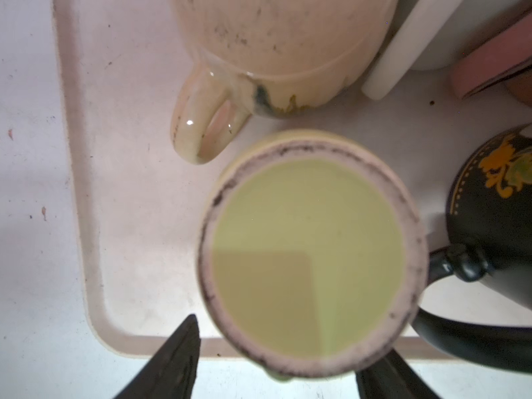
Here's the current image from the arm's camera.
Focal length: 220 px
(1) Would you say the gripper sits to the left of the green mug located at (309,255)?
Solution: yes
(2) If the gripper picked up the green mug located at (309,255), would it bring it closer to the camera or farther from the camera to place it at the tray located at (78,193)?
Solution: farther
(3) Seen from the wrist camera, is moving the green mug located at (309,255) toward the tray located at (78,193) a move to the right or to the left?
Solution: left
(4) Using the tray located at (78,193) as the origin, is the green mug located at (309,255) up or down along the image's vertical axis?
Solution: down
